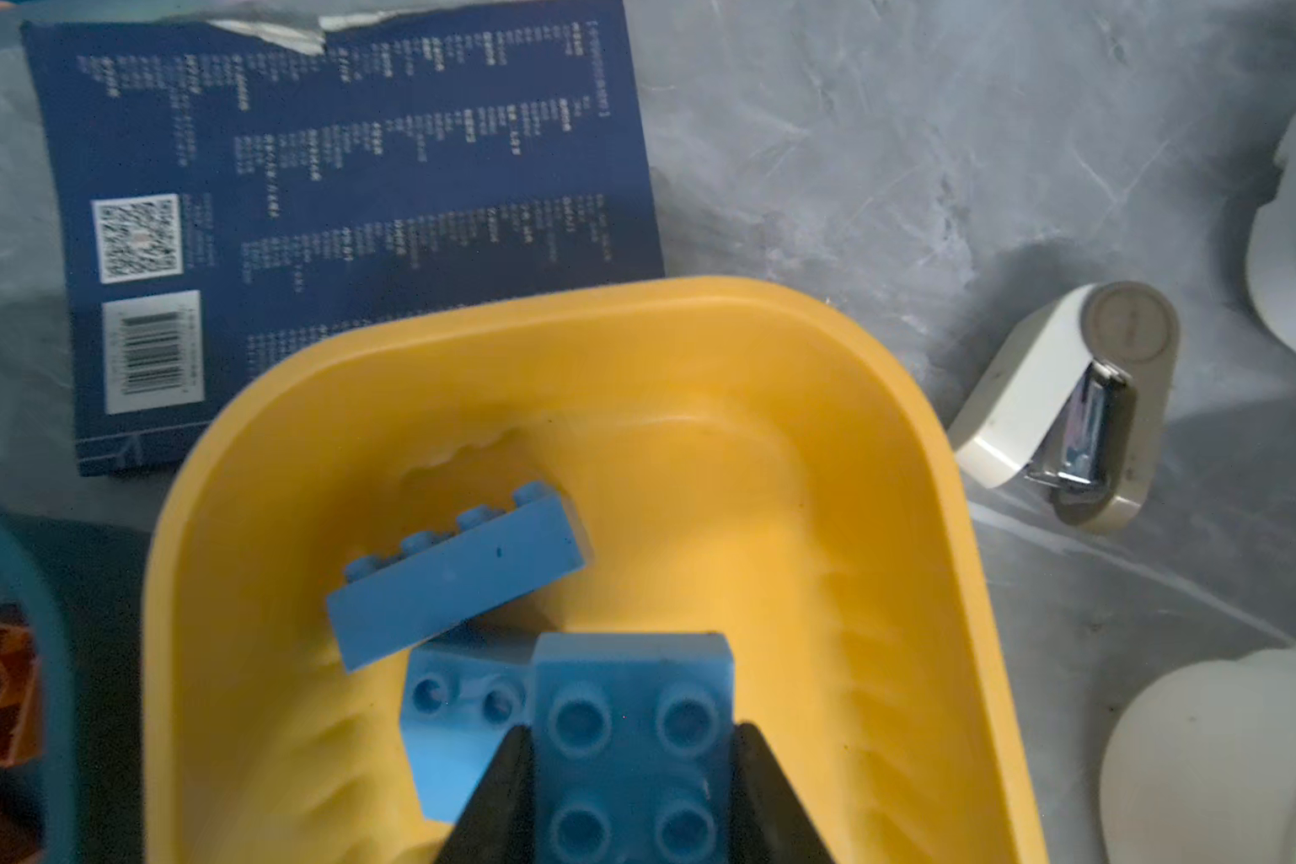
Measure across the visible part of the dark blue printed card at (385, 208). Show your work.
Actual size ≈ 18.5 cm
Edges: (63, 250), (649, 174)
Size in the image = √((649 - 63)² + (250 - 174)²) = 591 px
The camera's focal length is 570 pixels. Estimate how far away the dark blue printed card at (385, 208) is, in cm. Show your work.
Distance from the camera = focal length × actual size / size in the image = 570 × 18.5 / 591 = 17.8 cm
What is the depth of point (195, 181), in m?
0.18
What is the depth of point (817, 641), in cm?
16.4
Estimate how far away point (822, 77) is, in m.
0.20
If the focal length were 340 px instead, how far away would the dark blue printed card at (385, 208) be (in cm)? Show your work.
Distance from the camera = focal length × actual size / size in the image = 340 × 18.5 / 591 = 10.6 cm
